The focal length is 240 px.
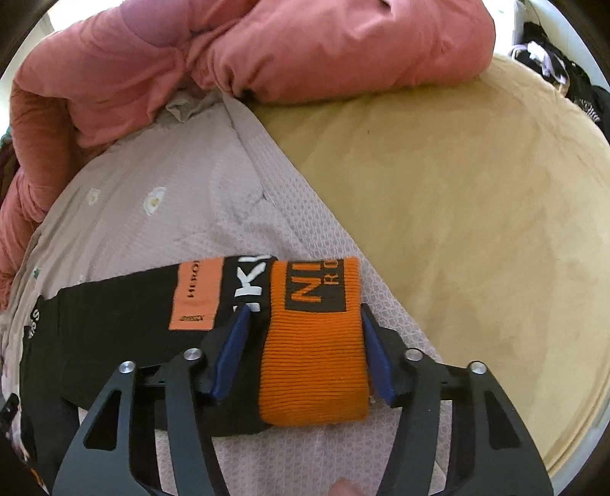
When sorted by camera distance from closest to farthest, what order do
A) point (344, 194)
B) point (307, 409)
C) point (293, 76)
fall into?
point (307, 409) → point (344, 194) → point (293, 76)

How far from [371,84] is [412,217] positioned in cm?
16.5

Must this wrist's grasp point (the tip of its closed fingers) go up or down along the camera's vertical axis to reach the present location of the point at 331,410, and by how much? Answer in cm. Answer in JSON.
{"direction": "down", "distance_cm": 3.2}

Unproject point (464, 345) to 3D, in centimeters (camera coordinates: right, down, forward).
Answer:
(8.8, 5.2, 9.8)

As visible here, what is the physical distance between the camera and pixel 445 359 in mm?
98

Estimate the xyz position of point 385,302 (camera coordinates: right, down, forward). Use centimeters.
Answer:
(4.4, 2.8, 11.8)

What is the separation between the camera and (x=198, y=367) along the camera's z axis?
0.069 meters

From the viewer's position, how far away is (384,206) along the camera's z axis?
0.495 ft

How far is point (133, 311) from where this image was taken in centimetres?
14.8

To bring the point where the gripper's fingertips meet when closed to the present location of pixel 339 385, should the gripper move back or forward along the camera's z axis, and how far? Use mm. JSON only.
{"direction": "back", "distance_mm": 45}

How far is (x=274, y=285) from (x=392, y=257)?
0.070 m

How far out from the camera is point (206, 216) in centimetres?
17.1

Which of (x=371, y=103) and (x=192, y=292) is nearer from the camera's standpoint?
(x=192, y=292)

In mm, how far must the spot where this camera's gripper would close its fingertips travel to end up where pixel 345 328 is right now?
35

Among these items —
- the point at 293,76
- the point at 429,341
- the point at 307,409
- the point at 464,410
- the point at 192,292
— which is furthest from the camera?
the point at 293,76

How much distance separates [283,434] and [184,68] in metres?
0.418

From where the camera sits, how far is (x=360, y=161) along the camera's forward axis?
176 millimetres

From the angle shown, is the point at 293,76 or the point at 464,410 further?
the point at 293,76

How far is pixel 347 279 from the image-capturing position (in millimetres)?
113

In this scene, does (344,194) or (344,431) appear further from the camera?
(344,194)

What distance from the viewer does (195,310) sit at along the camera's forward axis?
13.2cm

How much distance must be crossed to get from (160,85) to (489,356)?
473 millimetres

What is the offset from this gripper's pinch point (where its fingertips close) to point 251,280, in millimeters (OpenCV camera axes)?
(-29, -20, -5)

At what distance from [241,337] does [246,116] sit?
238 mm

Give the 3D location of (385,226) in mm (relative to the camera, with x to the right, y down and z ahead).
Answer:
(53, -16, 143)

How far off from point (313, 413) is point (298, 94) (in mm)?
276

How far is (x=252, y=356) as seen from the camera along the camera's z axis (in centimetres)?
10.2
